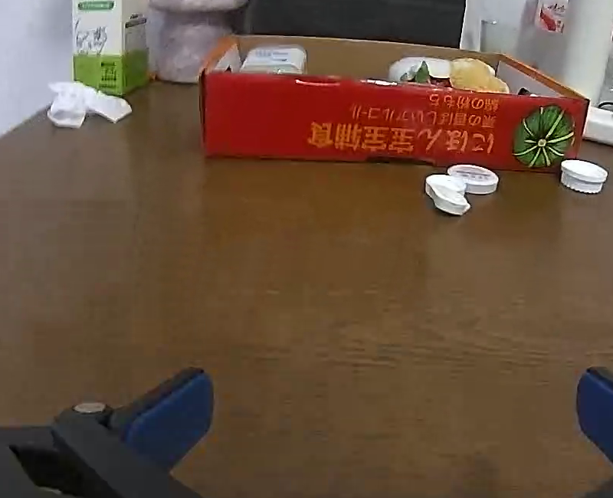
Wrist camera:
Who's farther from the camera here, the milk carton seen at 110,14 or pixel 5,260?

The milk carton seen at 110,14

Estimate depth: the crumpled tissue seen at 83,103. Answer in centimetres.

54.5 centimetres

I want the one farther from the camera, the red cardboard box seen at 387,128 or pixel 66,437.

The red cardboard box seen at 387,128

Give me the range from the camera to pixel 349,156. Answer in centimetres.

45.6 centimetres

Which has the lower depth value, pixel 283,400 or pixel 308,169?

Pixel 283,400

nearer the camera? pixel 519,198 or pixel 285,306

Pixel 285,306

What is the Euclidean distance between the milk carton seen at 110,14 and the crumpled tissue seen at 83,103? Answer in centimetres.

12.1 centimetres

